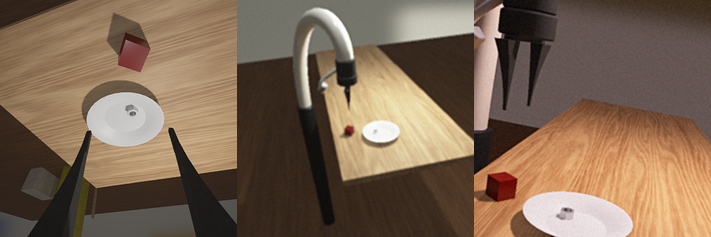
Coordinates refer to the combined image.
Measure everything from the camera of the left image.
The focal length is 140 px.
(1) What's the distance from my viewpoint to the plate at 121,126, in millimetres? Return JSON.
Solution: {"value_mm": 316}
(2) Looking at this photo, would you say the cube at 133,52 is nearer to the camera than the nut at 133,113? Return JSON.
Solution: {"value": true}
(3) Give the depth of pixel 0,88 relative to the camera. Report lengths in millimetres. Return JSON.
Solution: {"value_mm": 261}
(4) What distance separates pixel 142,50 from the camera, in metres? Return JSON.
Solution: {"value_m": 0.177}
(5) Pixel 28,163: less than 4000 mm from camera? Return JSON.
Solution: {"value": true}
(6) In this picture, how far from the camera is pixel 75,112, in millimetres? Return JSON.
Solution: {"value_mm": 297}
